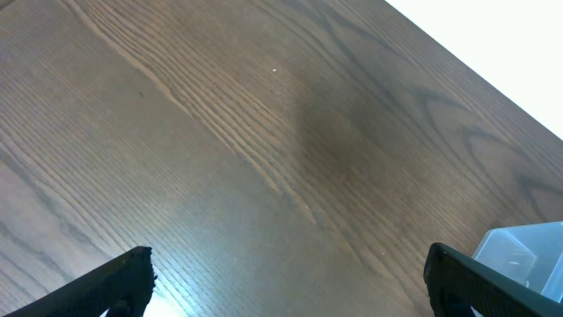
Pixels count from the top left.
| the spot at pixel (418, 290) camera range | 36.8 centimetres. |
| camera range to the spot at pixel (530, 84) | 41.4 centimetres. |
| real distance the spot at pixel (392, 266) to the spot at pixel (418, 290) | 4.5 centimetres. |
